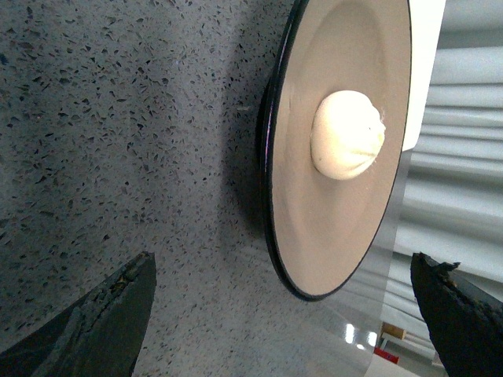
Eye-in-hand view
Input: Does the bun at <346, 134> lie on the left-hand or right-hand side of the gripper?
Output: right
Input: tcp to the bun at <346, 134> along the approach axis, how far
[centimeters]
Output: 10.2 cm
